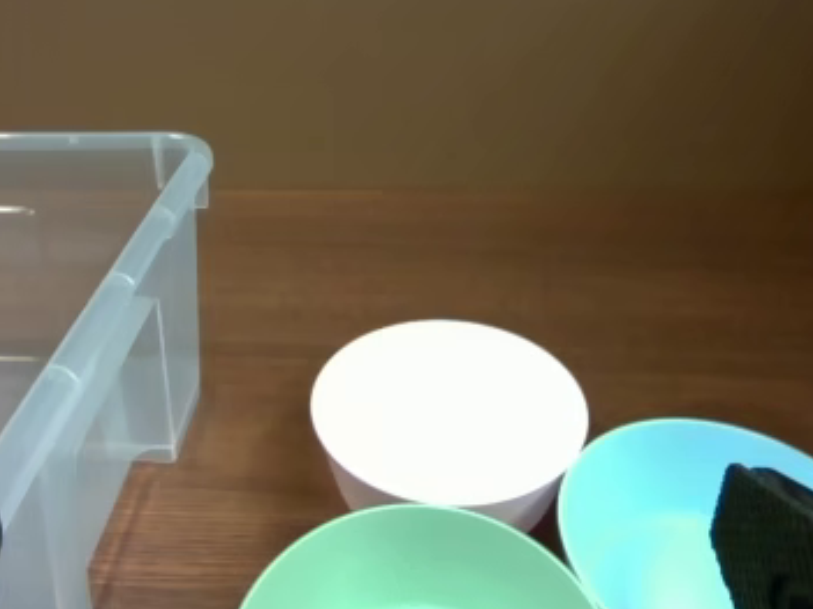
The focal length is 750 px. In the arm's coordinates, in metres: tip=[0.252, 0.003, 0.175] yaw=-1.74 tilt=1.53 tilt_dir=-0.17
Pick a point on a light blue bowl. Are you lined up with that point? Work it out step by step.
Light blue bowl: pixel (638, 501)
Going straight down, the gripper lands: below the picture
Error right in the picture ≈ 0.110 m
Error up in the picture ≈ 0.160 m
Picture right, in the arm's axes = (cos(yaw), sin(yaw)) = (cos(-1.74), sin(-1.74)) = (-0.168, -0.986)
Picture up, in the arm's axes = (-sin(yaw), cos(yaw)) = (0.986, -0.168)
Move = error right × picture right + error up × picture up = 0.110 × (-0.168, -0.986) + 0.160 × (0.986, -0.168) = (0.139, -0.135) m
Target = tip + move = (0.252, 0.003) + (0.139, -0.135) = (0.391, -0.132) m
Length of the move = √(0.139² + (-0.135)²) = 0.194 m
Lined up (within 0.02 m)? 0.194 ≥ 0.02, so no
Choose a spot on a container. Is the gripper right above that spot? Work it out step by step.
Container: pixel (411, 573)
Going straight down, the gripper lands: below the picture
Error right in the picture ≈ 0.013 m
Error up in the picture ≈ 0.121 m
Picture right, in the arm's axes = (cos(yaw), sin(yaw)) = (cos(-1.74), sin(-1.74)) = (-0.168, -0.986)
Picture up, in the arm's axes = (-sin(yaw), cos(yaw)) = (0.986, -0.168)
Move = error right × picture right + error up × picture up = 0.013 × (-0.168, -0.986) + 0.121 × (0.986, -0.168) = (0.117, -0.033) m
Target = tip + move = (0.252, 0.003) + (0.117, -0.033) = (0.369, -0.030) m
Length of the move = √(0.117² + (-0.033)²) = 0.122 m
Lined up (within 0.02 m)? 0.122 ≥ 0.02, so no
